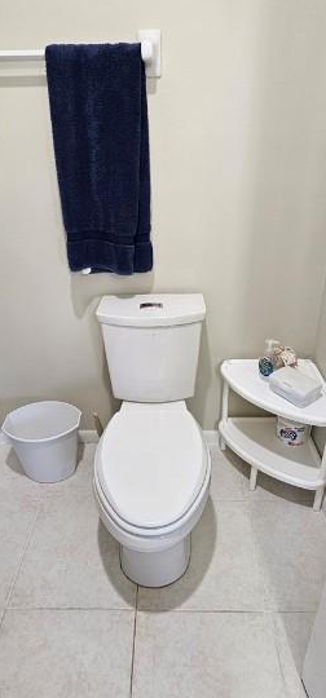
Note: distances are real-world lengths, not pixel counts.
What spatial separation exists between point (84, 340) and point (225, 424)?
2.14ft

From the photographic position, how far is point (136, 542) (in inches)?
42.5

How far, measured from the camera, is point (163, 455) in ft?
4.10

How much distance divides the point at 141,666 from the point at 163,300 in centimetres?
106

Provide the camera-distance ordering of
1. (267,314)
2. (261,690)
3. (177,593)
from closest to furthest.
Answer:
(261,690)
(177,593)
(267,314)

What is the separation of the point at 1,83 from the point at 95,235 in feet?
1.72

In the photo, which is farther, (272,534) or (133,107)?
(272,534)

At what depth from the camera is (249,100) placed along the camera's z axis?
126 cm

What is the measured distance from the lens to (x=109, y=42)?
3.92 ft

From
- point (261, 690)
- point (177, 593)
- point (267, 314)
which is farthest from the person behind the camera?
point (267, 314)

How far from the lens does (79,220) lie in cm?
137

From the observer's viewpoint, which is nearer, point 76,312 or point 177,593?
point 177,593

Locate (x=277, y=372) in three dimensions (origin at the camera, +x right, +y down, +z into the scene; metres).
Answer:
(0.39, 0.08, 1.46)

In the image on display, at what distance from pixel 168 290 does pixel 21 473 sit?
3.17 ft

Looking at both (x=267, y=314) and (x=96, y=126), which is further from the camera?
(x=267, y=314)

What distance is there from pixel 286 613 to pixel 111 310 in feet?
3.46

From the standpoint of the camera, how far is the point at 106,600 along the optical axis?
1318 mm

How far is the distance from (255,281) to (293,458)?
0.67m

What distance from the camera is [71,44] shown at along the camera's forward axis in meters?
1.15

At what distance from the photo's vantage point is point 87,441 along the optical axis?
192cm

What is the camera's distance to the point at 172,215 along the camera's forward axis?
4.70 ft

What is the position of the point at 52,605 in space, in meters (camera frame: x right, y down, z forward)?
(-0.33, 0.76, 1.31)

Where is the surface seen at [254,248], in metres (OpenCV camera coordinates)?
(0.32, -0.36, 1.49)
